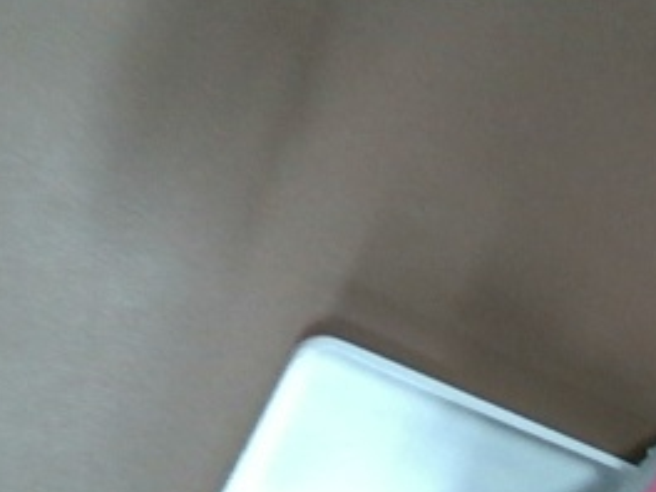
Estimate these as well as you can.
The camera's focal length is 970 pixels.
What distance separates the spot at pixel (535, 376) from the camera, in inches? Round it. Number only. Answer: 11
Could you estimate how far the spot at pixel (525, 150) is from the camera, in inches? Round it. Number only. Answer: 11
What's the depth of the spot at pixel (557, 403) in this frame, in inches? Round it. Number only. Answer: 12
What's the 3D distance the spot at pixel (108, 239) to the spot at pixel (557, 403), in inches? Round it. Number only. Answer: 6
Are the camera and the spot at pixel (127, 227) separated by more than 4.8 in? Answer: yes
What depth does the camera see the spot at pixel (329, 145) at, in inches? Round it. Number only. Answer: 10
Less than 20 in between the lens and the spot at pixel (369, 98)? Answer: yes
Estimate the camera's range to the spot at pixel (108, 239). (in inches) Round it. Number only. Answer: 11
